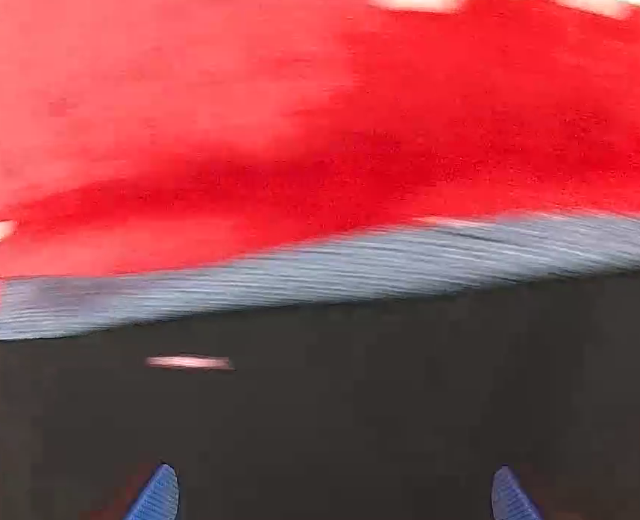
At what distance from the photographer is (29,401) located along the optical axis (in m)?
0.210

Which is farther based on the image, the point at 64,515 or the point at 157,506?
the point at 64,515

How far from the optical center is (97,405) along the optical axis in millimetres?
202

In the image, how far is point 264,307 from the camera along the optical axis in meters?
0.216

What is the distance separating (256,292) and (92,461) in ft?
0.380

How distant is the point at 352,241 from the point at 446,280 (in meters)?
0.047

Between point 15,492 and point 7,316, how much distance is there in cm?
10.2

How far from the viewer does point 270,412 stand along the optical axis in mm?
187

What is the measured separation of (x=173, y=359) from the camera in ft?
0.682

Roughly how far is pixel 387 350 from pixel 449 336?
0.089 feet

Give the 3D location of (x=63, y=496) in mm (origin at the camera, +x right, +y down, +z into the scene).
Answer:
(-130, 112, 182)

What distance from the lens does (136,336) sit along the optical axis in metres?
0.218

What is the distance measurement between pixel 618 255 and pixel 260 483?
192 mm

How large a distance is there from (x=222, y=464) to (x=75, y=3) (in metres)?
0.214

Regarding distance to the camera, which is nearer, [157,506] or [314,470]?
[157,506]

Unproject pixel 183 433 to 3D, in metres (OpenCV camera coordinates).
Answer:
(-0.062, 0.075, 0.189)

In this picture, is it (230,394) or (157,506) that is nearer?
(157,506)

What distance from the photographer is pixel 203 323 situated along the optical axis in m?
0.216

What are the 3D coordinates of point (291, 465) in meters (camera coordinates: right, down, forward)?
(-0.012, 0.082, 0.173)

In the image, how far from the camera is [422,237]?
0.212 m

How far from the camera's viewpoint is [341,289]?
0.692 ft
